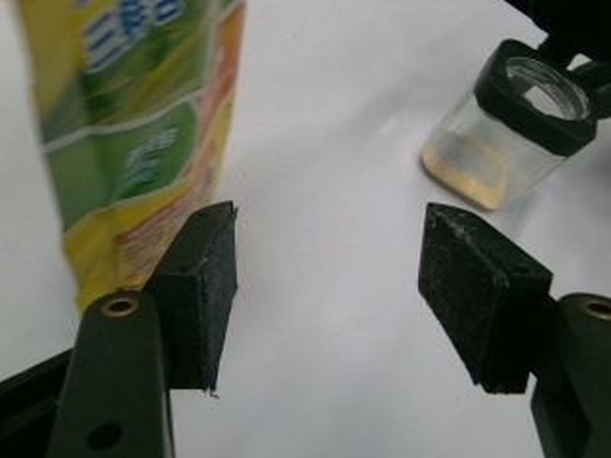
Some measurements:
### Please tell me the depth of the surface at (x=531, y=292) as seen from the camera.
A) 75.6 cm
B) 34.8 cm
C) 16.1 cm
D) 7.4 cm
D) 7.4 cm

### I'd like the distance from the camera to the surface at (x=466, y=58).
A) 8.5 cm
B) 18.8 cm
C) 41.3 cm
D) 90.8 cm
C) 41.3 cm

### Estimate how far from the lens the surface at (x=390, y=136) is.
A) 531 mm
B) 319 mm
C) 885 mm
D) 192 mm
B) 319 mm

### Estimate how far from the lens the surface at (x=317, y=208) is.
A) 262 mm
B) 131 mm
A) 262 mm

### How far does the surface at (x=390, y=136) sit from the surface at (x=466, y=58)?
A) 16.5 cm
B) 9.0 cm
A) 16.5 cm

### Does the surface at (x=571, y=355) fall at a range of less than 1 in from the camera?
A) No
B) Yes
A) No

